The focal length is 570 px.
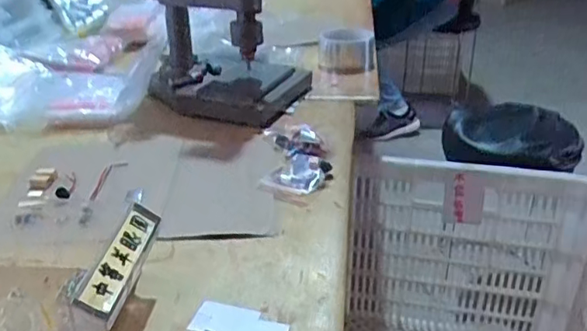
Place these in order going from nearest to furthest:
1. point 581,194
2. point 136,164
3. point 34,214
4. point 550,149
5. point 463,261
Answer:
1. point 34,214
2. point 136,164
3. point 581,194
4. point 463,261
5. point 550,149

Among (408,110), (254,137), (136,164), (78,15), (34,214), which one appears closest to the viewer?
(34,214)

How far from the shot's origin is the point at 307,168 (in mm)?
613

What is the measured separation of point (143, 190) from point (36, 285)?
0.156 m

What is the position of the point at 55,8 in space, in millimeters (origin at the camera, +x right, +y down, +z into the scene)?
(-502, -330, 1209)

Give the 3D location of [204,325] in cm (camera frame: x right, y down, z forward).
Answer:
(-6.6, 11.8, 42.2)

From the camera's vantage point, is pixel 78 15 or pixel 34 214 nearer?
pixel 34 214

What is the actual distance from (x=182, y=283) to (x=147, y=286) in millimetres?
27

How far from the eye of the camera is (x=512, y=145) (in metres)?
1.374

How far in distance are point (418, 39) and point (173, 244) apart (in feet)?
7.571

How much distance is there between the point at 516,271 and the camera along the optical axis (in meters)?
0.933

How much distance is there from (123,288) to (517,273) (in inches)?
28.96

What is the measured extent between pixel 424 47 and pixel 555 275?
6.384 ft

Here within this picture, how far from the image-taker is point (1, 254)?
500 millimetres

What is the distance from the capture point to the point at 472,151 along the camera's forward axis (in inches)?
55.82

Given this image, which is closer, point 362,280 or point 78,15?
point 362,280

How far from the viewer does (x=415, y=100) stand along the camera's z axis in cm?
240.2

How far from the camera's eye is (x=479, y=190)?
888 millimetres

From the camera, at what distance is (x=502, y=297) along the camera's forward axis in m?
0.960

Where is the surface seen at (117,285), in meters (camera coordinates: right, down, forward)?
(-0.117, 0.080, 0.382)

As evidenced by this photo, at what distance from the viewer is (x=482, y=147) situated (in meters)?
1.385

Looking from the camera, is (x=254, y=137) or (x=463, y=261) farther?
(x=463, y=261)

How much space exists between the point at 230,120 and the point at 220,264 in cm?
30.8
